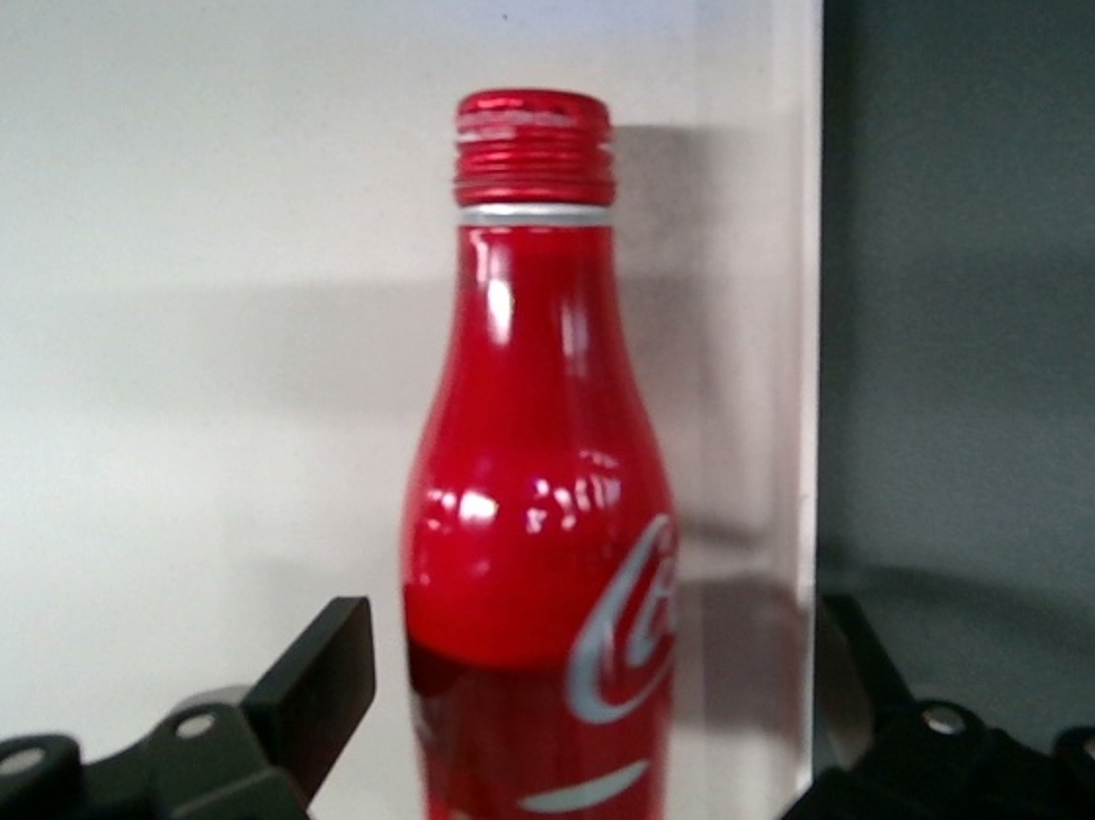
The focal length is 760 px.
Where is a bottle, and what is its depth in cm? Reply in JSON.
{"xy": [539, 522], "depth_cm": 12.6}
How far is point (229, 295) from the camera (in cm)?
18.8
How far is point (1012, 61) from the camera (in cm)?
14.9
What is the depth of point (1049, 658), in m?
0.16
